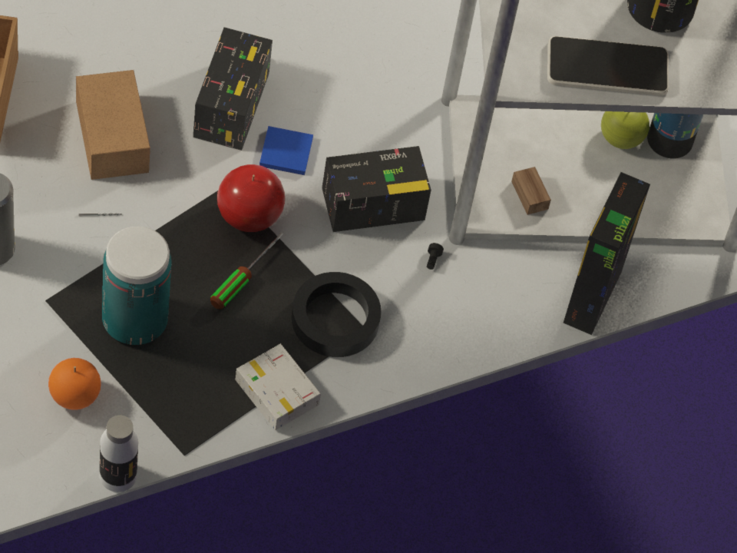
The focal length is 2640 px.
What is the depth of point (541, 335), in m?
3.236
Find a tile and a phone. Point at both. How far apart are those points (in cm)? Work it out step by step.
Tile: pixel (286, 150), depth ≈ 333.7 cm
Phone: pixel (608, 65), depth ≈ 309.3 cm
Difference across the image ≈ 39.4 cm
Depth difference = 333.7 - 309.3 = 24.4 cm
Distance = √(difference across the image² + depth difference²) = √(39.4² + 24.4²) = 46.3 cm
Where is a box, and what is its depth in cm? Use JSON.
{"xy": [606, 253], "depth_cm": 309.7}
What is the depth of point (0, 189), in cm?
311.4
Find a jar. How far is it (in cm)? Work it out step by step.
Position in the image: (136, 286)
Opposite edges: (103, 284), (170, 286)
Apparent size = √((170 - 103)² + (286 - 284)²) = 67 px
Real size ≈ 7.8 cm
Distance from the camera = focal length · real size / apparent size = 2640 · 7.8 / 67 = 307.3 cm
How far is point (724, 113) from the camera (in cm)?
309.4
